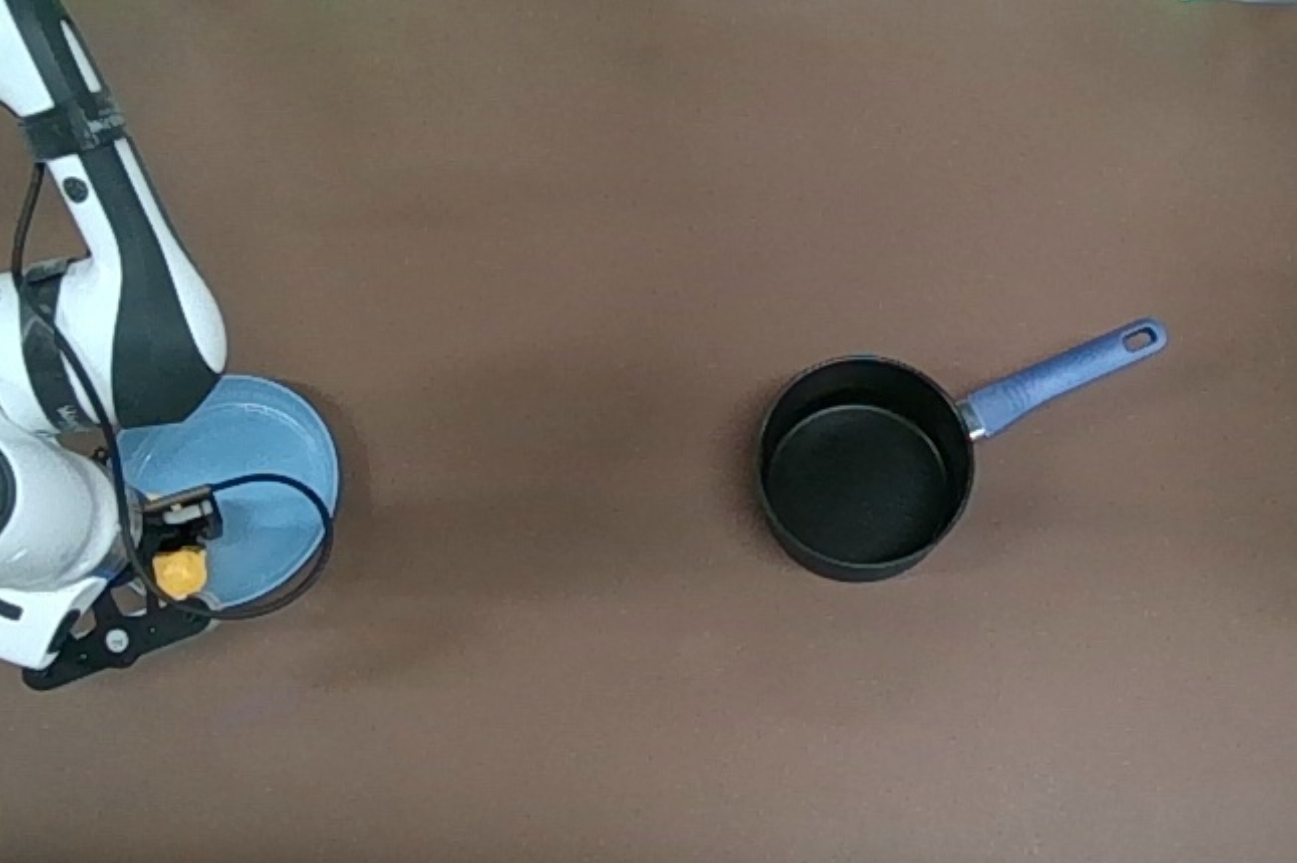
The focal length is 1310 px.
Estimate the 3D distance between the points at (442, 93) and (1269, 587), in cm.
84.6
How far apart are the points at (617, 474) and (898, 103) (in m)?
0.44
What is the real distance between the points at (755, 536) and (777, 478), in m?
0.05
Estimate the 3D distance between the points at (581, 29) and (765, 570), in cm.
54.8
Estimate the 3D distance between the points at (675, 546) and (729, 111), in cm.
41.4
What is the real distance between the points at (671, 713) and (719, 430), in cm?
23.9
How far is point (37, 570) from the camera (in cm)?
71.9
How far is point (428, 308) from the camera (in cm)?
114.4
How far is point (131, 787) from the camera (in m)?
1.01
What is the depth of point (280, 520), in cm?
108.1
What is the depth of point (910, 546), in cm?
107.1
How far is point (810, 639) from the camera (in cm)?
105.3
